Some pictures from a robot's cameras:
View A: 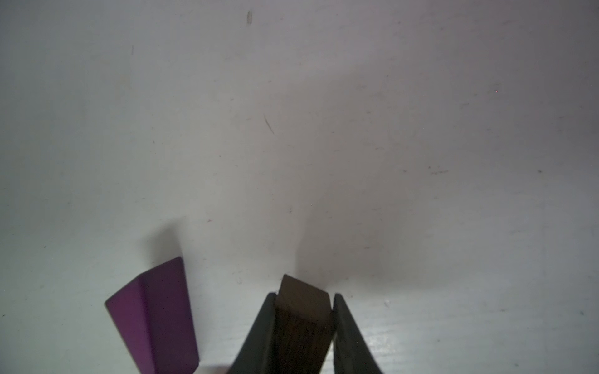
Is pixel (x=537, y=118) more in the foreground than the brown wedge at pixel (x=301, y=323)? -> no
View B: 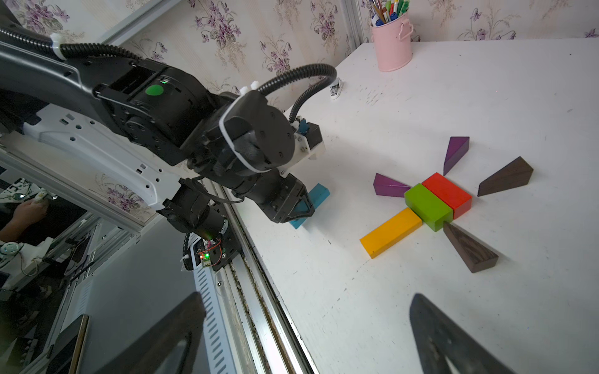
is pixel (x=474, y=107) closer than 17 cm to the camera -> no
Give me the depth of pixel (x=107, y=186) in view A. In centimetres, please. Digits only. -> 13.9
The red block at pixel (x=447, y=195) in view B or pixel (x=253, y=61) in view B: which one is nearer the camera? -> red block at pixel (x=447, y=195) in view B
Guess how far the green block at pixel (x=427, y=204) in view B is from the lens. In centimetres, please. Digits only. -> 30.4
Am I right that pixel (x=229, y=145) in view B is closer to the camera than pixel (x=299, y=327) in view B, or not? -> yes
